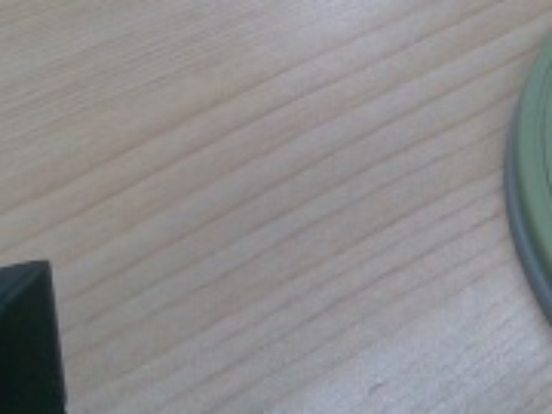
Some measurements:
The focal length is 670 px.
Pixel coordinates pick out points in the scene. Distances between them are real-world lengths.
Quick check: how far is point (182, 164) from point (105, 286)?
~0.036 metres

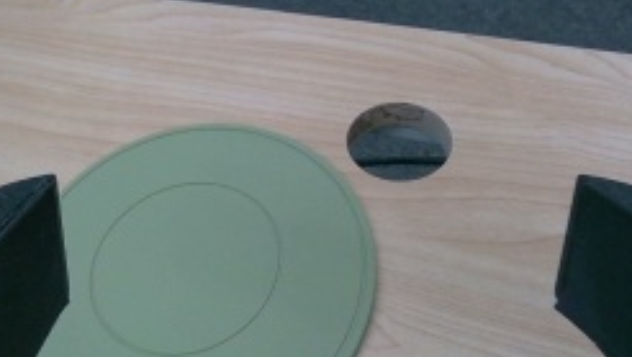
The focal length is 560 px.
Quick check: how far is point (32, 80) from point (535, 1)?
~1.157 metres

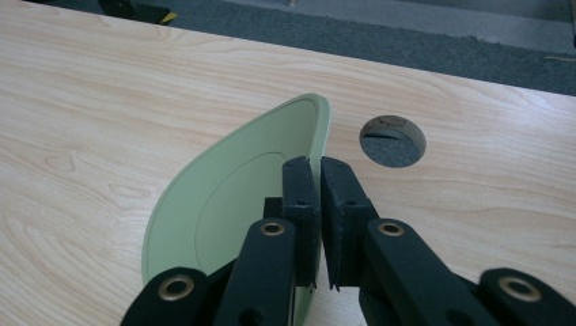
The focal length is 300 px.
Quick check: how far is point (110, 75) from point (337, 188)?
~0.300 metres

